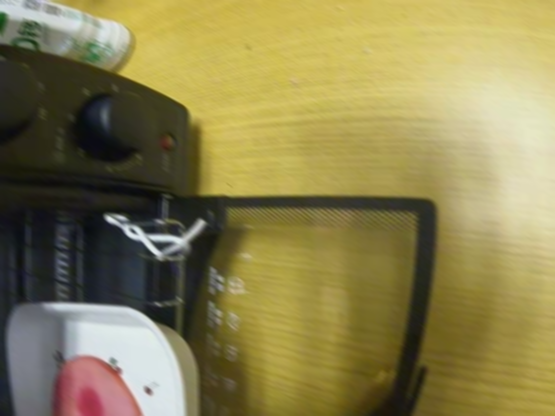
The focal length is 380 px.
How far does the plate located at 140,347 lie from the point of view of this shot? 15.7 centimeters.
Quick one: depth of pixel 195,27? 26.7 centimeters.
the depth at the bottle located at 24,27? 20.9 centimeters.
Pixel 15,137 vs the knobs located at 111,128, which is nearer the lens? Pixel 15,137.
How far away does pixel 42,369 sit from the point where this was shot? 18.4 centimeters.
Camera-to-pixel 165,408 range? 14.3 centimeters.
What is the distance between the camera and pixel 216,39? 25.7 centimeters.
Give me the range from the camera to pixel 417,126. 19.3 centimeters.
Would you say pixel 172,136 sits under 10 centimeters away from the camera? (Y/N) N.
